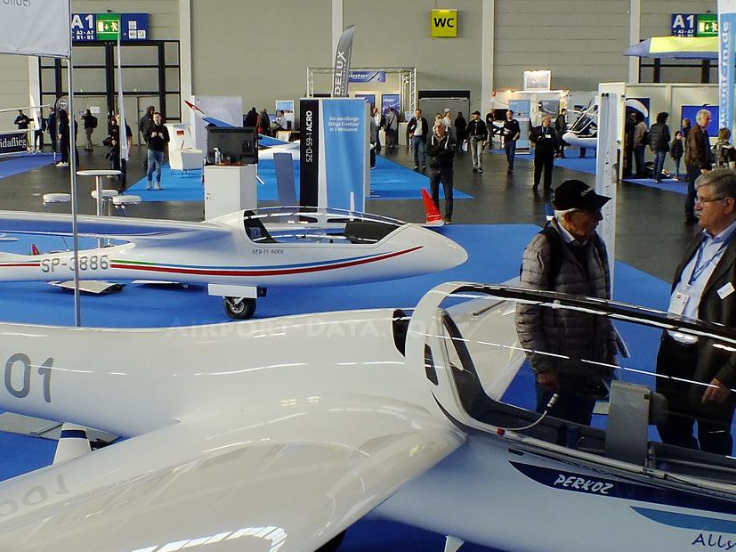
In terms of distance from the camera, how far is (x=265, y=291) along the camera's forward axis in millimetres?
10211

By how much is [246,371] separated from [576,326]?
146 cm

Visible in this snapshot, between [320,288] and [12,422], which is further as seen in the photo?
[320,288]

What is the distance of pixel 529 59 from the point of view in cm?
3382

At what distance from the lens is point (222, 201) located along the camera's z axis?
12410 mm

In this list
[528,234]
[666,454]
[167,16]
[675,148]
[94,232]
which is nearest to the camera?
[666,454]

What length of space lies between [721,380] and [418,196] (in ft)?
53.8

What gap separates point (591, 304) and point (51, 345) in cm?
250

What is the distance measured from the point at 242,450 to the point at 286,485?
18.0 inches

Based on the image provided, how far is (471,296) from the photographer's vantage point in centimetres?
422

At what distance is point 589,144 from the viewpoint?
29.8 meters

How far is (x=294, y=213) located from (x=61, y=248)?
2984 millimetres

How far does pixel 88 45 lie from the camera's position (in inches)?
1375

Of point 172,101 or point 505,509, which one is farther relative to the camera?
point 172,101

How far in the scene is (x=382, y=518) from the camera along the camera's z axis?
14.7ft

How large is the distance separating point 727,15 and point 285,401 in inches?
475

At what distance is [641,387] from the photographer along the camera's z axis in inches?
146

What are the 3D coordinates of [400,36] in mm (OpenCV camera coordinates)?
(984, -7652, 33004)

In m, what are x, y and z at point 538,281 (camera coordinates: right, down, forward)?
(0.77, 0.03, 4.64)

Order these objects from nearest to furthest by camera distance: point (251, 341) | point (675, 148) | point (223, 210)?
point (251, 341), point (223, 210), point (675, 148)

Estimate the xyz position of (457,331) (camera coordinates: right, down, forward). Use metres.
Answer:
(0.36, 0.23, 4.05)

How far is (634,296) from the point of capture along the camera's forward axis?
10.2m

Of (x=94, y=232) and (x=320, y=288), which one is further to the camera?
(x=320, y=288)
